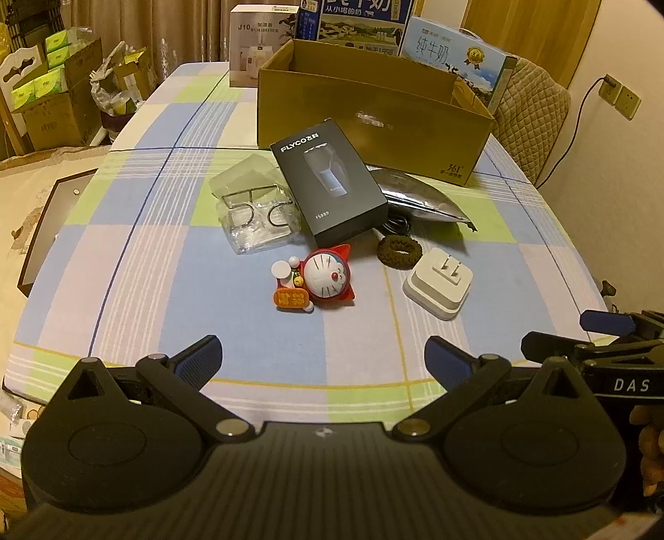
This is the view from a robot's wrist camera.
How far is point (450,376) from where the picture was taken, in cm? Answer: 10.8
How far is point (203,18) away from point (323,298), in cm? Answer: 162.6
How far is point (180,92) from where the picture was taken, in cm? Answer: 54.8
